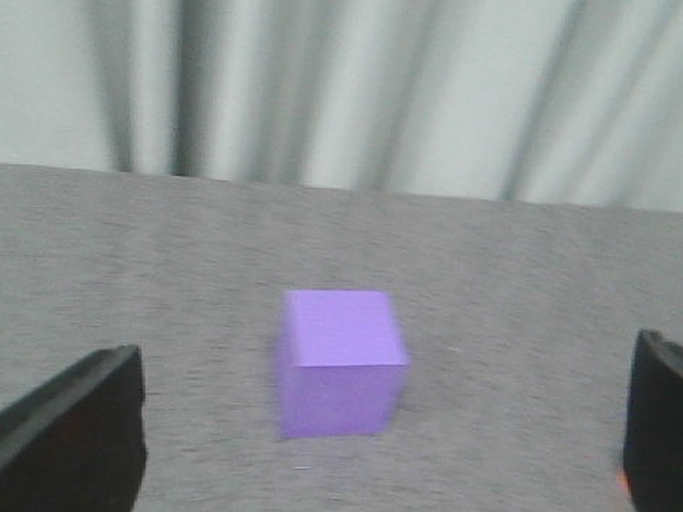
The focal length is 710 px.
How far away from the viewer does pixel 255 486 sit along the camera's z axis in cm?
38.9

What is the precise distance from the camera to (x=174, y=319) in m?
0.47

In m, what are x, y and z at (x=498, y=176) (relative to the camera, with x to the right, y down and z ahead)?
(0.146, -0.074, 0.652)

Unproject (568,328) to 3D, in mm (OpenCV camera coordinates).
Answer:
(173, 55, 538)

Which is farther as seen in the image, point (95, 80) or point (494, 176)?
point (494, 176)

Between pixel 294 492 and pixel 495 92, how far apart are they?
1.221 ft

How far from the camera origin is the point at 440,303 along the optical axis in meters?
0.53

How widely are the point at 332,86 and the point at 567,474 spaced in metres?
0.35

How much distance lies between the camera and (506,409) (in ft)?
1.51

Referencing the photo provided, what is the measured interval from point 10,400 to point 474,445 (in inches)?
10.35

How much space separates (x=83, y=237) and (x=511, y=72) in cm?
36.0

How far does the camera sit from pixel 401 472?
410 millimetres

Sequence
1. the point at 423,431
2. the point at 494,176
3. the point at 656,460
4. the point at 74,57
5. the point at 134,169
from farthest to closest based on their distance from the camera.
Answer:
the point at 494,176
the point at 134,169
the point at 74,57
the point at 423,431
the point at 656,460

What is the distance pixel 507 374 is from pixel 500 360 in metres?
0.01

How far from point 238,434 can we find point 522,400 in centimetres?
18.6

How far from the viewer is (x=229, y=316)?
1.591ft

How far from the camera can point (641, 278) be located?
0.61 meters

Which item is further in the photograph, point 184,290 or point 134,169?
point 134,169

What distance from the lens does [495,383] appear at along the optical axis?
1.572 ft

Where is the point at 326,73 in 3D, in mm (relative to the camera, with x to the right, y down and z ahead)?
(-12, -153, 592)

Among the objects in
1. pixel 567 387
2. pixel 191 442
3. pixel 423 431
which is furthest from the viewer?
pixel 567 387

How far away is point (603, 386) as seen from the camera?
0.49 m

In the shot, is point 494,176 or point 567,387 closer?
point 567,387
